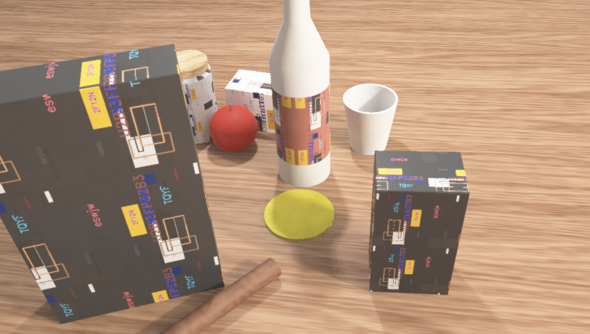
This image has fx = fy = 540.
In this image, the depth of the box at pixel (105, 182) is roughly 51.0 centimetres.
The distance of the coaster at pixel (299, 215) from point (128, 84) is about 33.5 centimetres.
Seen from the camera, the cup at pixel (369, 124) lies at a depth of 77.3 centimetres.
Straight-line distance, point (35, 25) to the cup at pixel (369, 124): 86.9 centimetres.
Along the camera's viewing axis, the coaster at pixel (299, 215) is 72.5 centimetres out.
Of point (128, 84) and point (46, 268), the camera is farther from point (46, 268).
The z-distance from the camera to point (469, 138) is 83.9 centimetres.
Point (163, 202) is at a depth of 54.2 centimetres.
